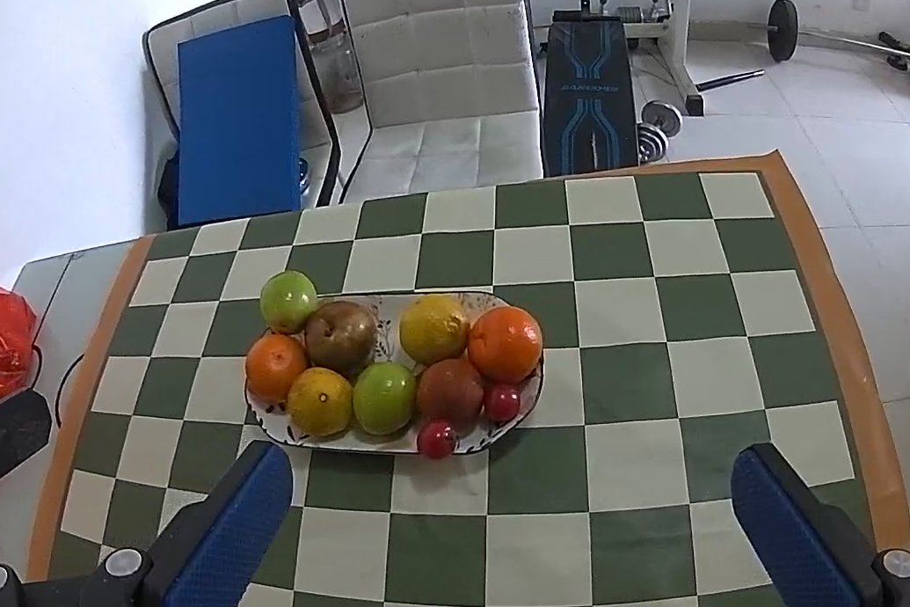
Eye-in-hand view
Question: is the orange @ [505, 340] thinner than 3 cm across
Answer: No

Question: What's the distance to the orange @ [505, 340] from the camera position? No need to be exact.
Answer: 43 cm from the camera.

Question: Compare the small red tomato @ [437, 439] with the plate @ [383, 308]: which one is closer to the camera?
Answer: The closer one is the small red tomato.

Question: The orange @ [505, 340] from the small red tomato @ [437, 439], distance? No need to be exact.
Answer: Best guess: 10 cm.

